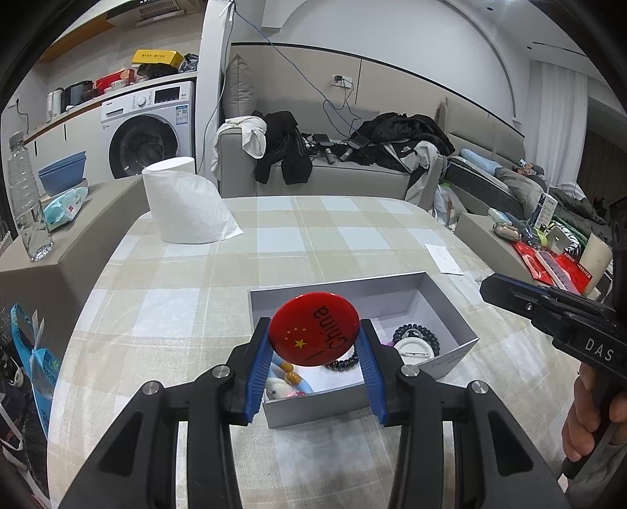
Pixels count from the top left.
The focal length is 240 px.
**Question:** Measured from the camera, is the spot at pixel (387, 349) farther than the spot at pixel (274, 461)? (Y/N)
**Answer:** N

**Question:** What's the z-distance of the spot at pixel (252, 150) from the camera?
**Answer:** 39.7 in

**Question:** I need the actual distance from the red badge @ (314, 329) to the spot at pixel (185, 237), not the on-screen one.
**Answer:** 12.4 in

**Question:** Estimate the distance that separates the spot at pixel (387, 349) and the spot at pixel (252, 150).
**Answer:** 44.5 in

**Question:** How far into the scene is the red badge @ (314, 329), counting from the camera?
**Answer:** 4.1 in

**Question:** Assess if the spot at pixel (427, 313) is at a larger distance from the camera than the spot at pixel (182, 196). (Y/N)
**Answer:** N

